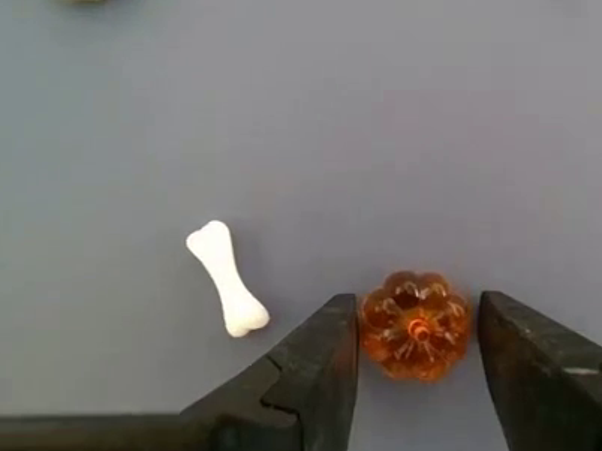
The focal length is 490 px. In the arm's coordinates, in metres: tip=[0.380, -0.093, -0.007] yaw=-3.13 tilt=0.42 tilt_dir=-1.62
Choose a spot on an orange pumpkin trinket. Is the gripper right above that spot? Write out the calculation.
Orange pumpkin trinket: pixel (414, 327)
Spot straight below the gripper: (415, 320)
Gap right in the picture ≈ -0.002 m
Gap up in the picture ≈ -0.001 m
Picture right, in the arm's axes = (cos(yaw), sin(yaw)) = (cos(-3.13), sin(-3.13)) = (-1.000, -0.012)
Picture up, in the arm's axes = (-sin(yaw), cos(yaw)) = (0.012, -1.000)
Move = gap right × picture right + gap up × picture up = -0.002 × (-1.000, -0.012) + (-0.001) × (0.012, -1.000) = (0.002, 0.001) m
Target = tip + move = (0.380, -0.093) + (0.002, 0.001) = (0.382, -0.092) m
Length of the move = √(0.002² + 0.001²) = 0.002 m
Lined up (within 0.02 m)? 0.002 < 0.02, so yes
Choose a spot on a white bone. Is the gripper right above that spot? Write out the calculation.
White bone: pixel (225, 295)
Spot straight below the gripper: (415, 320)
Gap right in the picture ≈ -0.042 m
Gap up in the picture ≈ 0.005 m
Picture right, in the arm's axes = (cos(yaw), sin(yaw)) = (cos(-3.13), sin(-3.13)) = (-1.000, -0.012)
Picture up, in the arm's axes = (-sin(yaw), cos(yaw)) = (0.012, -1.000)
Move = gap right × picture right + gap up × picture up = -0.042 × (-1.000, -0.012) + 0.005 × (0.012, -1.000) = (0.042, -0.004) m
Target = tip + move = (0.380, -0.093) + (0.042, -0.004) = (0.422, -0.097) m
Length of the move = √(0.042² + (-0.004)²) = 0.042 m
Lined up (within 0.02 m)? 0.042 ≥ 0.02, so no
